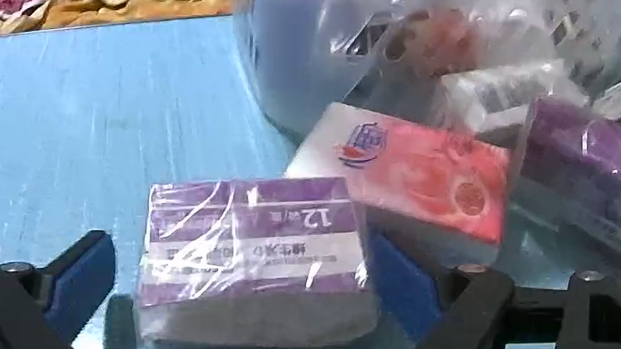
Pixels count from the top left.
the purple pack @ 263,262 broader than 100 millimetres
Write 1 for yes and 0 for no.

0

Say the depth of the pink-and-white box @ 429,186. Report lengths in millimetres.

165 millimetres

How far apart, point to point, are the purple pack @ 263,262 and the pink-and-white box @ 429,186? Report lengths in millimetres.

68 millimetres

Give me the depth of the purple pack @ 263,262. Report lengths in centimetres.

12.6 centimetres

